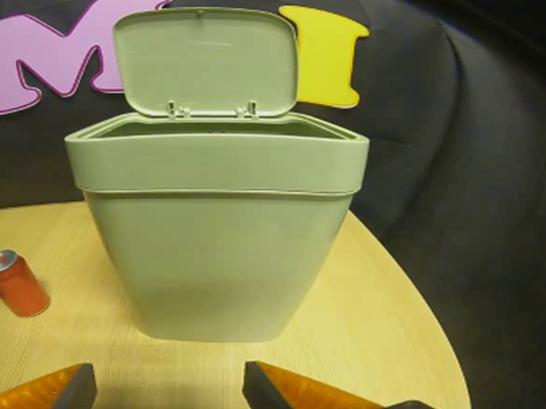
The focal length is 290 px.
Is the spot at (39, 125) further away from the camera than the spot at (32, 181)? no
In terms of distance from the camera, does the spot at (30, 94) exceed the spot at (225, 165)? yes
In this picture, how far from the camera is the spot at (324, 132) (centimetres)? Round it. 27 cm
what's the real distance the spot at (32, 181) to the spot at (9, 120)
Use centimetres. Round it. 20 cm
